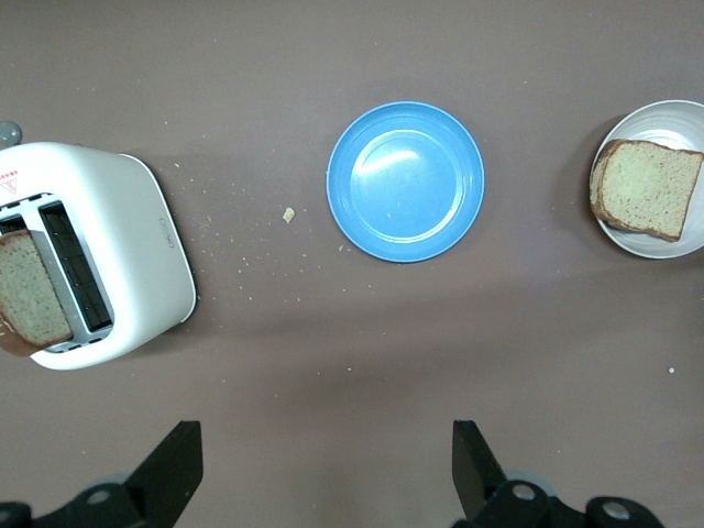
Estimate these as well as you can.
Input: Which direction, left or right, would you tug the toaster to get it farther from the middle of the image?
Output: Left
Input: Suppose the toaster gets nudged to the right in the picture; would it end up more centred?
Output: Yes
